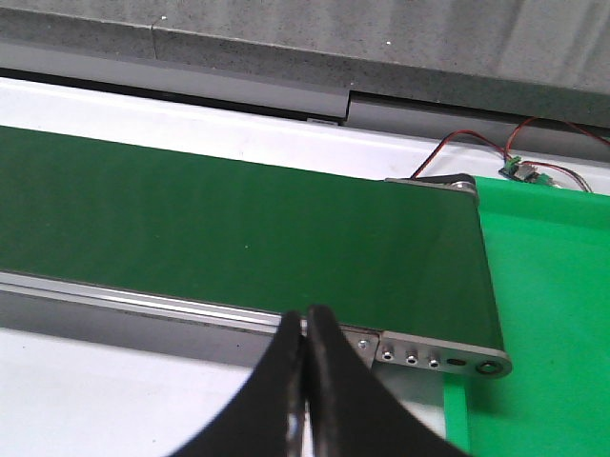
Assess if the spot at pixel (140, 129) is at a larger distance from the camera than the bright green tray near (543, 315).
Yes
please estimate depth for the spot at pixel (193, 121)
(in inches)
22.0
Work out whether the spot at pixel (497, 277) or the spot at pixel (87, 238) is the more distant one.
spot at pixel (497, 277)
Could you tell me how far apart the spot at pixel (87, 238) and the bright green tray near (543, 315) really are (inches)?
14.1
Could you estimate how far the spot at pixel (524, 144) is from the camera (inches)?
21.9
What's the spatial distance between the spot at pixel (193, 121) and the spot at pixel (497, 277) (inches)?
14.7
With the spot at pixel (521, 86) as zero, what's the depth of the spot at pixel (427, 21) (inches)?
3.7
